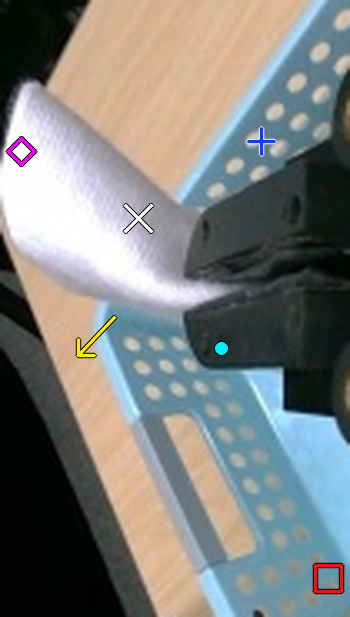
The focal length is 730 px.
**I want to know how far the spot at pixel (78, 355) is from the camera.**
545 millimetres

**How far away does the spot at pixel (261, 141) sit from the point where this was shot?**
324 millimetres

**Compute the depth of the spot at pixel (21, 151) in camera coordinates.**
112 millimetres

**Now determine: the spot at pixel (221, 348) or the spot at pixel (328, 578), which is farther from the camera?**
The spot at pixel (328, 578)

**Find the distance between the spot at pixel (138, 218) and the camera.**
121 millimetres

